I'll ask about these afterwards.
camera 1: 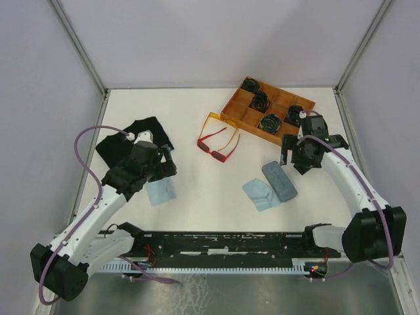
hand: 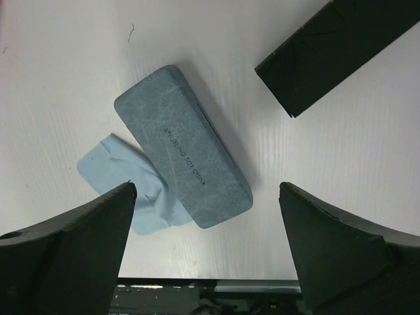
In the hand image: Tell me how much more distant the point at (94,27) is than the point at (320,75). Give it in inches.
1.5 inches
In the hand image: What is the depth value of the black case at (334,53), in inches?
7.7 inches
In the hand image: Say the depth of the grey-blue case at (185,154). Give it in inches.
9.5 inches
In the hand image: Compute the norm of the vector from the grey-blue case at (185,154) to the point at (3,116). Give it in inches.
8.6 inches
